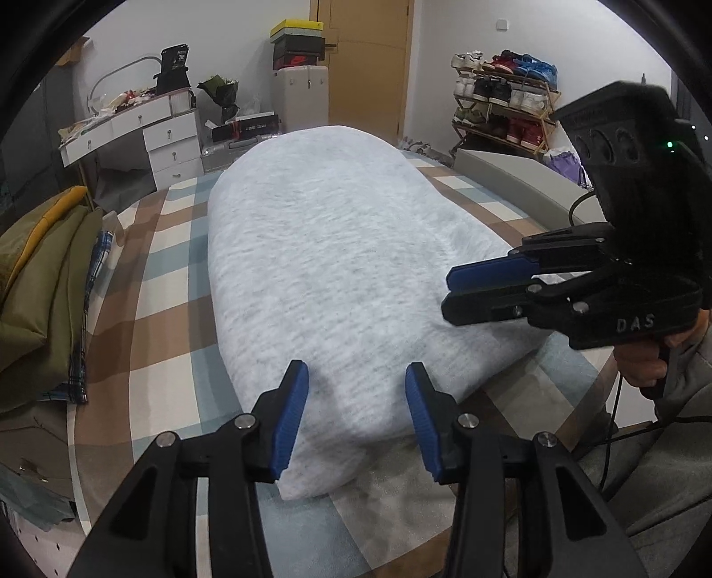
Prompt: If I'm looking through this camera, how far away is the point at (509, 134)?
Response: about 1084 millimeters

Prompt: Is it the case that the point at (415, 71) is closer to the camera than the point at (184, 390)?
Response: nope

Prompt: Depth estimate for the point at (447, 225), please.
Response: about 236 millimeters

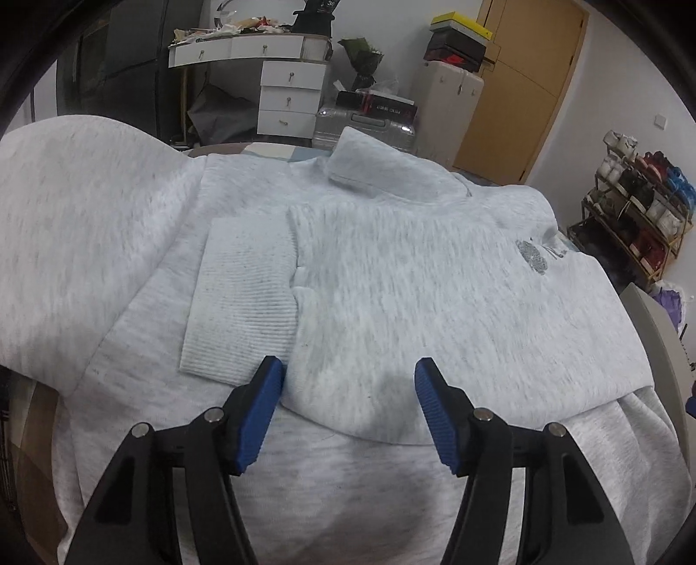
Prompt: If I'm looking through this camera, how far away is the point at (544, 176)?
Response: about 1548 millimeters

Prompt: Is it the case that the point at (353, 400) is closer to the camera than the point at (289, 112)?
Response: yep

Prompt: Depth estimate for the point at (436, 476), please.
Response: about 103 millimeters

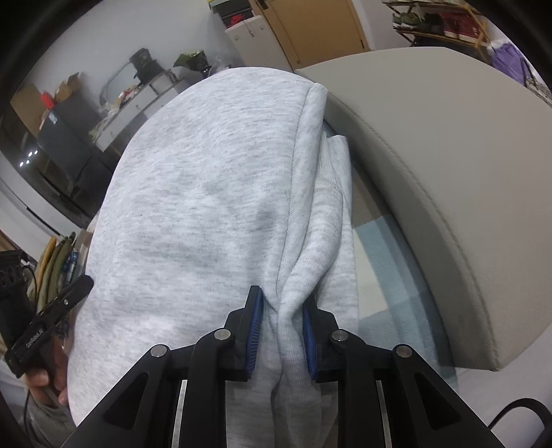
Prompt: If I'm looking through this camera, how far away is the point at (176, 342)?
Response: about 104 millimeters

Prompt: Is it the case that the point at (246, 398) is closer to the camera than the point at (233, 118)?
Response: yep

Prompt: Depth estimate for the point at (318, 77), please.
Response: about 237 millimeters

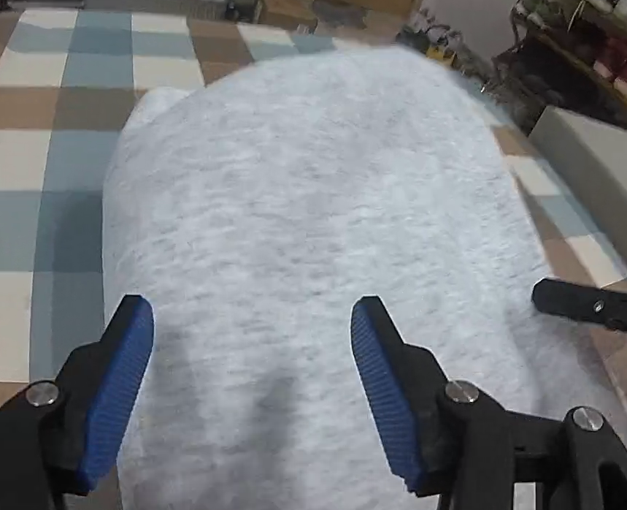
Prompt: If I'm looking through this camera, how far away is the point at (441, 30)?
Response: about 1834 millimeters

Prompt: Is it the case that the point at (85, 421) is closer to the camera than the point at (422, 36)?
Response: yep

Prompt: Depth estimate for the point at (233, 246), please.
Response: about 148 millimeters

